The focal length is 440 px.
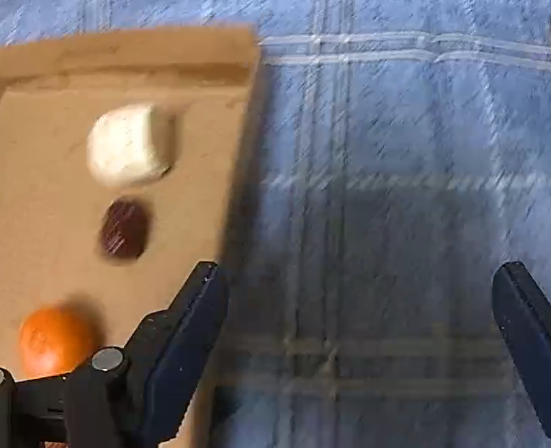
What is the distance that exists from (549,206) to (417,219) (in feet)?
0.19

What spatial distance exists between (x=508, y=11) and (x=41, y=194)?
0.28m

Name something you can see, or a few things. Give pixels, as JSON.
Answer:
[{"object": "cardboard tray", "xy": [218, 155]}]

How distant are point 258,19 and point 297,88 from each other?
0.196 ft

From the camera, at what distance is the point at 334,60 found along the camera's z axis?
0.697ft

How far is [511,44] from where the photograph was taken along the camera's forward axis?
0.20m

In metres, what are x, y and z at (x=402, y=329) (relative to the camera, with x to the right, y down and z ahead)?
(0.045, 0.040, 0.156)

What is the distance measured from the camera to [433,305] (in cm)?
15.7

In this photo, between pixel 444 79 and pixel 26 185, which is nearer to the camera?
pixel 444 79

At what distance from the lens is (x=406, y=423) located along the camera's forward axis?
0.14 metres

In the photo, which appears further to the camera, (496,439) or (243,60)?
(243,60)

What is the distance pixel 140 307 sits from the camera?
177 mm

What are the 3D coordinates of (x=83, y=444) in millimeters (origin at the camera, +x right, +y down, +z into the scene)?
(-33, 37, 62)

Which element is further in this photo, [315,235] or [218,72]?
[218,72]

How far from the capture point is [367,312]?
161 mm

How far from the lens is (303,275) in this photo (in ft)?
0.57

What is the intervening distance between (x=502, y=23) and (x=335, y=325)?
0.19 meters

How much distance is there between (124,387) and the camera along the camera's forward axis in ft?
0.26
